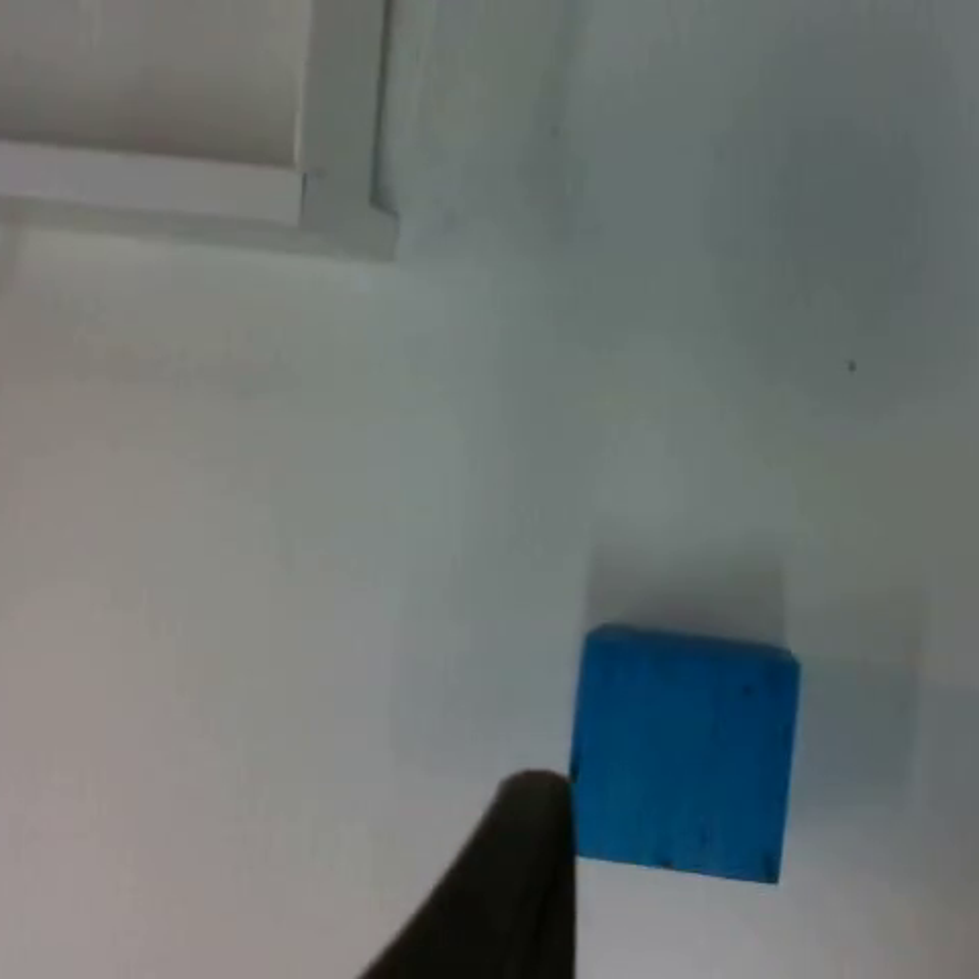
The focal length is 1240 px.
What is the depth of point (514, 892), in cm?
9.3
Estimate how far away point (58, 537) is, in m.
0.336
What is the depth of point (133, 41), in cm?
34.1
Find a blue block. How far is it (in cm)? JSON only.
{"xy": [684, 725], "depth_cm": 27.7}
